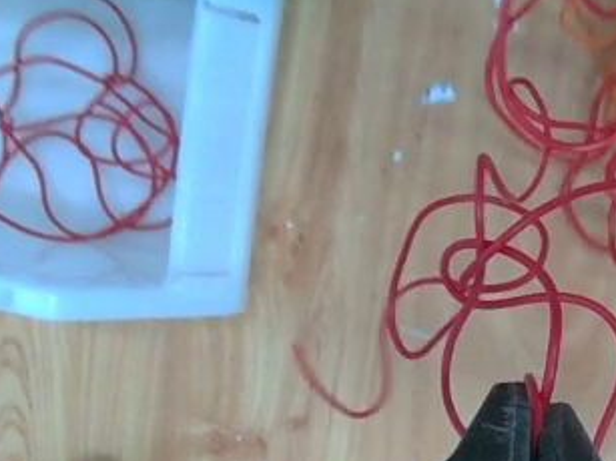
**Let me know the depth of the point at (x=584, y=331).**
320 mm

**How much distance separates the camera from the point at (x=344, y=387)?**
355 mm

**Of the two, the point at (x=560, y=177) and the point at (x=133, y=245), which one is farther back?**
The point at (x=133, y=245)

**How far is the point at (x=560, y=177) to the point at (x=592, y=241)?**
27 mm

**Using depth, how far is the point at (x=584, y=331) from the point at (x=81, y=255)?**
191 mm

